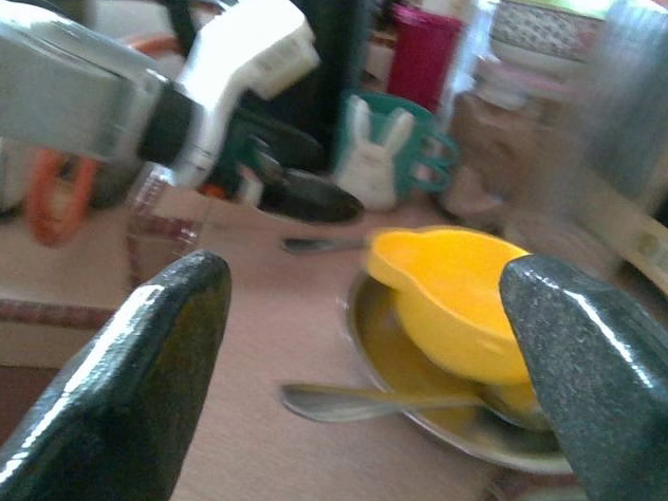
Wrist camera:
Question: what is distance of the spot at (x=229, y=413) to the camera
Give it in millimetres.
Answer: 212 millimetres.

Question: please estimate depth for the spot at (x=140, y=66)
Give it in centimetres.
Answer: 21 centimetres.

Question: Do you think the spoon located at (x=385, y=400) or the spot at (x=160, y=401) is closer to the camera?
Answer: The spot at (x=160, y=401).

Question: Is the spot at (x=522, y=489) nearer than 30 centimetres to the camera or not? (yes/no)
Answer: Yes.

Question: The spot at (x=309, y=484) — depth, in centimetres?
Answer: 19 centimetres.

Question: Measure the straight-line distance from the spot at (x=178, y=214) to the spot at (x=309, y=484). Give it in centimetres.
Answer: 24 centimetres.

